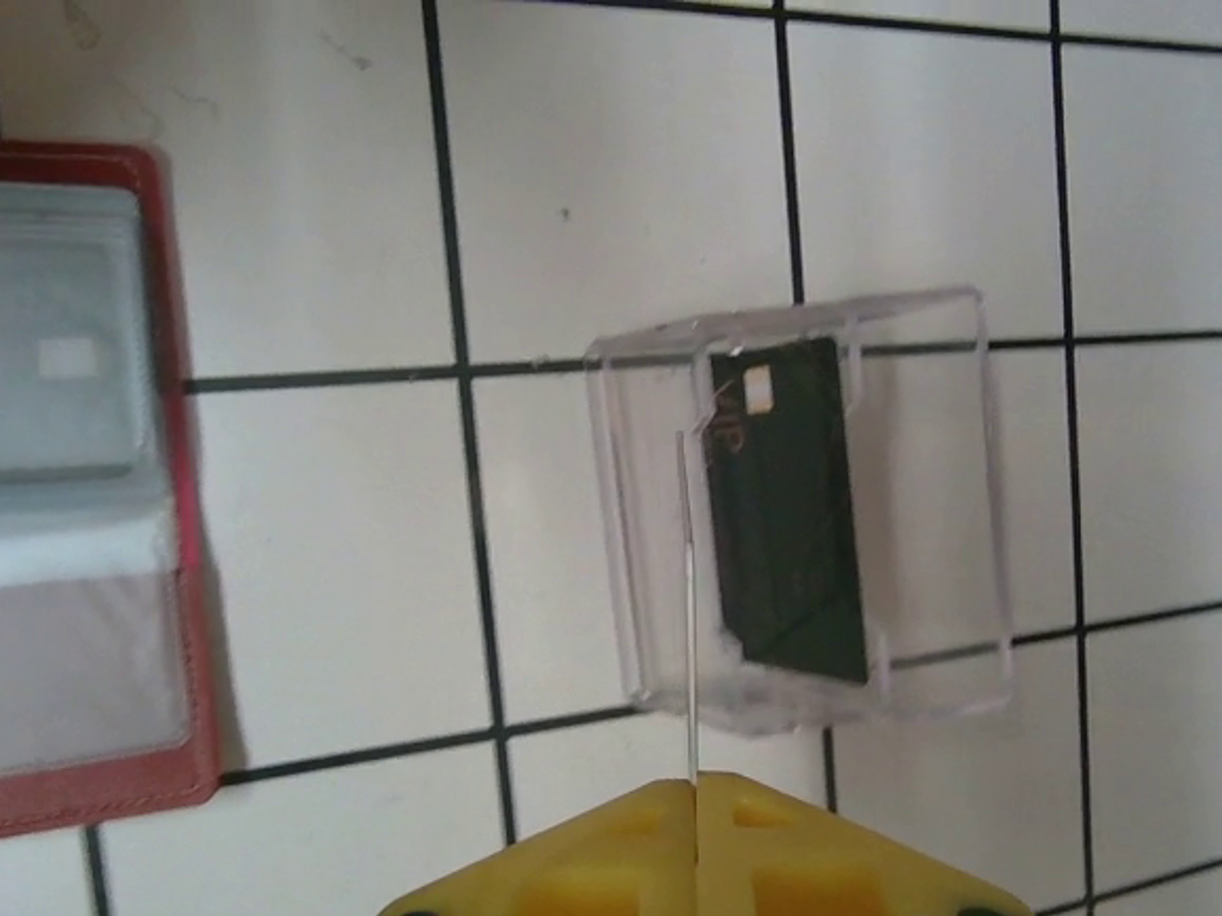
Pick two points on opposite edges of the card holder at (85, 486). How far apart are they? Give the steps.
True size ≈ 15.9 cm
Opposite edges: (109, 146), (109, 817)
Size in pixels = 817 - 146 = 671 px
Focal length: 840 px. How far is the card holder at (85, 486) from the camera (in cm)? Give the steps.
Distance from the camera = focal length · true size / size in pixels = 840 · 15.9 / 671 = 19.9 cm
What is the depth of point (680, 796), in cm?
8.3
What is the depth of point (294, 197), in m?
0.21
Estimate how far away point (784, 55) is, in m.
0.24
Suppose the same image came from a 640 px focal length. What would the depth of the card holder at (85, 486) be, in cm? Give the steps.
Distance from the camera = focal length · true size / size in pixels = 640 · 15.9 / 671 = 15.2 cm
